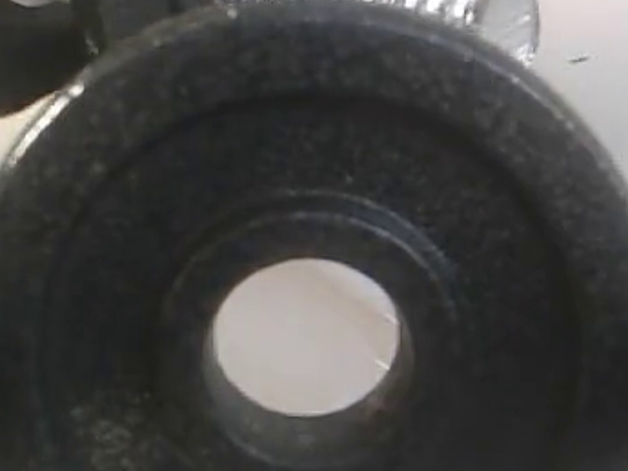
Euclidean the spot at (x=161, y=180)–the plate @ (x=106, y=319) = 17 millimetres
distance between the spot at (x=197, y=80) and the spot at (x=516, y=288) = 42 millimetres
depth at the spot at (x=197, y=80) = 95 millimetres
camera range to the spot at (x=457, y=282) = 102 millimetres
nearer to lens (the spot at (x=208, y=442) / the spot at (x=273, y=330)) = the spot at (x=208, y=442)
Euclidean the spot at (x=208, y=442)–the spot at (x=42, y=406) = 19 millimetres
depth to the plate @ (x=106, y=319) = 100 millimetres
